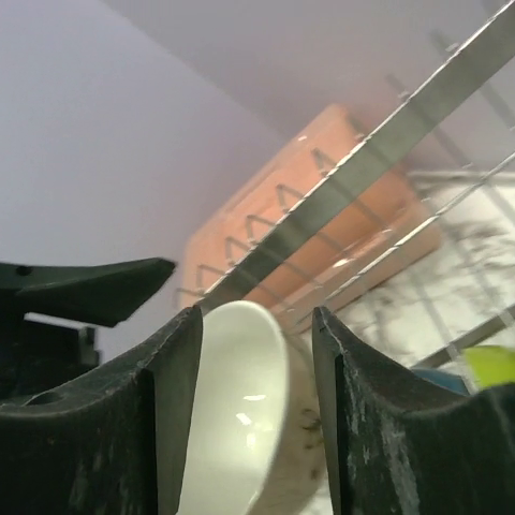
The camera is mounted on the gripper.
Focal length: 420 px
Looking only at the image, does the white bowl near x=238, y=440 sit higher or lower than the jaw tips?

lower

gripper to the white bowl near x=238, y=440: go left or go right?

left

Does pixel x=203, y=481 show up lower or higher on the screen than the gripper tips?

lower

